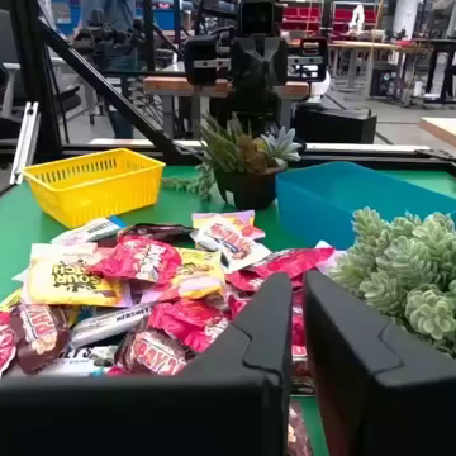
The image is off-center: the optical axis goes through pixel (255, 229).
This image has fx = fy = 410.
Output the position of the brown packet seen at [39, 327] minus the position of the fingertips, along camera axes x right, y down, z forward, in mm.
(-160, 51, 179)
